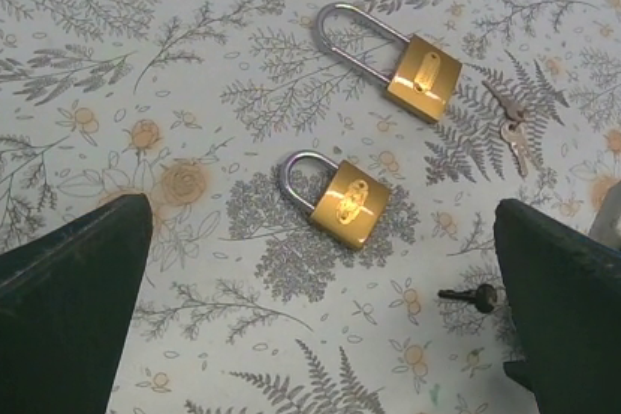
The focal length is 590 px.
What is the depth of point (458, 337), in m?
0.39
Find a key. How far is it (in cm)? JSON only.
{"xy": [512, 130], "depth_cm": 45.7}
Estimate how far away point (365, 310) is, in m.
0.38
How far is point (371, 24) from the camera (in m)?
0.45
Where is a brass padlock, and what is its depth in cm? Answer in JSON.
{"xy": [353, 202], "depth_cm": 37.9}
